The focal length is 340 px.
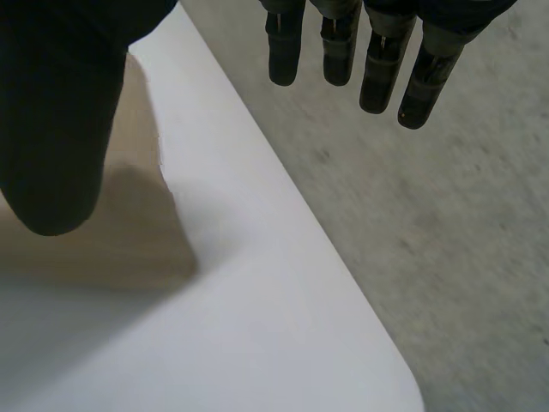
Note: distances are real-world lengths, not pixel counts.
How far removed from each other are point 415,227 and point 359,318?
175 mm

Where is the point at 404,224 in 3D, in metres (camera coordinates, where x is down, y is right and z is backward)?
(0.035, 0.222, -0.563)

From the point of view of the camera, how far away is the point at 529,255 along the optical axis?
50.6 centimetres

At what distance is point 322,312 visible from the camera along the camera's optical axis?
45.8cm

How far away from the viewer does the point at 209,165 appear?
1.354 ft

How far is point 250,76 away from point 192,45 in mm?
112

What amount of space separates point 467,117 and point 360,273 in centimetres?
30.5

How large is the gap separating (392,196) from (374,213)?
4.2 cm

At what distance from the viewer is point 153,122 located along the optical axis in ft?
1.210

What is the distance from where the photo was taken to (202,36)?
630mm

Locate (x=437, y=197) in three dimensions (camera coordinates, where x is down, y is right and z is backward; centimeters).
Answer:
(-0.9, 26.6, -53.8)

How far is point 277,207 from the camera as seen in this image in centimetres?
50.4

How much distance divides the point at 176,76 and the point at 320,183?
294mm

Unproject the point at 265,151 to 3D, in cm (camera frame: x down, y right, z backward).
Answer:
(-8.9, -1.0, -58.5)

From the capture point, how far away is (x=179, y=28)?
1.842ft

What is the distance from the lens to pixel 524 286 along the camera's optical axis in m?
0.514

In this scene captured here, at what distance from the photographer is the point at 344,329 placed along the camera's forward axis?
0.482 m

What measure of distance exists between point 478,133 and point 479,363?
1.235 feet
